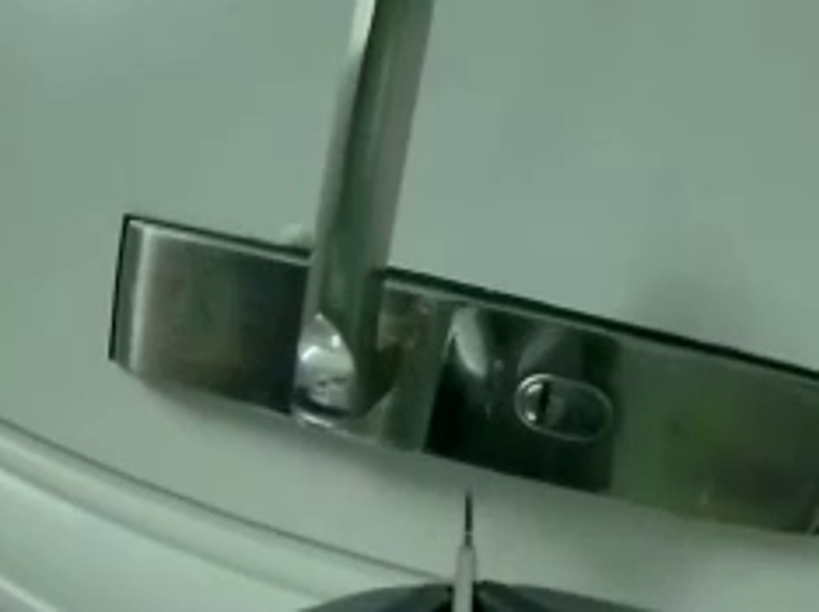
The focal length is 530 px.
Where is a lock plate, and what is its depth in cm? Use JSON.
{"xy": [747, 438], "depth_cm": 18.7}
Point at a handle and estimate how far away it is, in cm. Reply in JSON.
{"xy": [369, 159], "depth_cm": 13.3}
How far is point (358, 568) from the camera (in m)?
0.223
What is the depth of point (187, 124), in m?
0.204
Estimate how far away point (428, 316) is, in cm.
19.1
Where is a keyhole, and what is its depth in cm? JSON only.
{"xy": [561, 403], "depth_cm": 19.2}
